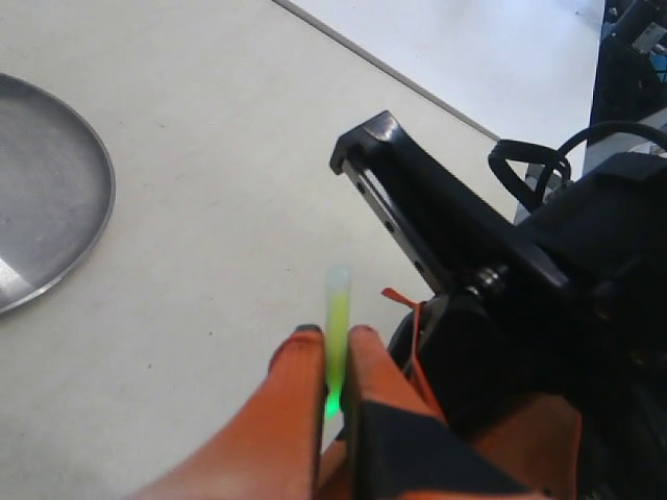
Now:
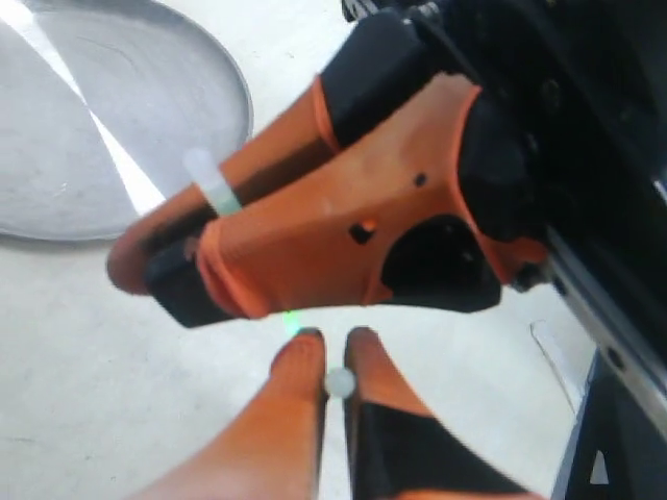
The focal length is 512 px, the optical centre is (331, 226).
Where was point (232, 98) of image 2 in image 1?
[94, 171]
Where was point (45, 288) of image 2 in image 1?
out of view
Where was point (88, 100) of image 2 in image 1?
out of view
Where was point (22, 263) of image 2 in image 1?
out of view
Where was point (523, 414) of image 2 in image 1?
hidden
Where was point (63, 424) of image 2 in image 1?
out of view
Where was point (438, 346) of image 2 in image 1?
hidden
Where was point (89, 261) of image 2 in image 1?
out of view
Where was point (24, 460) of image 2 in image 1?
out of view
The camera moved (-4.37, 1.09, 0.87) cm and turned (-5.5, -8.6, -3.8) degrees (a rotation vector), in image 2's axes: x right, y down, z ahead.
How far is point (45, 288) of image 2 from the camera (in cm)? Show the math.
Same point in image 1: out of view, so can't triangulate
Depth by eye ≈ 33.8 cm
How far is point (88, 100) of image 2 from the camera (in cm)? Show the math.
Same point in image 1: out of view, so can't triangulate
Depth by eye ≈ 41.9 cm
